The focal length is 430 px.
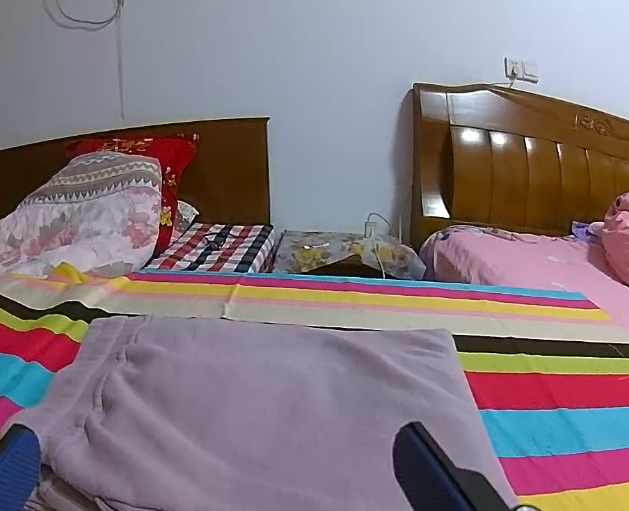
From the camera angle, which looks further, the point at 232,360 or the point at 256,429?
the point at 232,360

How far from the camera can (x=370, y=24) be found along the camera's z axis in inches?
64.56

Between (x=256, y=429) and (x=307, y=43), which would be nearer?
(x=256, y=429)

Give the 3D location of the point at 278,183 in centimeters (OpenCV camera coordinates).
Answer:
(-14.6, -30.8, 182.0)

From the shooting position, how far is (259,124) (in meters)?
1.730

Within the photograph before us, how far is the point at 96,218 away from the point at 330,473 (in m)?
1.290

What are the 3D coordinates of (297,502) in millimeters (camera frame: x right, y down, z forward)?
(-4, 128, 198)

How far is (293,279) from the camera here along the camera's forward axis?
0.670 meters

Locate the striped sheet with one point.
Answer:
(603, 429)

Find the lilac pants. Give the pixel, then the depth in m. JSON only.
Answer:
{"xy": [255, 429], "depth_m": 0.252}

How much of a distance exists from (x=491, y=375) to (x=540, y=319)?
0.216 m

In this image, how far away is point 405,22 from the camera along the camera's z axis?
1637 millimetres

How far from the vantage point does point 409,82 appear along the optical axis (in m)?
1.707

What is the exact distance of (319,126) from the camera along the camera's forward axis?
1.756 m

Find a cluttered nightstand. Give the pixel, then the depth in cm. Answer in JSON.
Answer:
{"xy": [346, 259], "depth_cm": 145.7}

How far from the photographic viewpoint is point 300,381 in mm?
306

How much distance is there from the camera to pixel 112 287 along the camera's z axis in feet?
1.957

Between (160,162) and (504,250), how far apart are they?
128.0 cm

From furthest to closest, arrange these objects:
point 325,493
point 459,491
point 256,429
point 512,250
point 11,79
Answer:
point 11,79 → point 512,250 → point 256,429 → point 325,493 → point 459,491

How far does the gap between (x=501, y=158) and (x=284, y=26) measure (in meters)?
1.024
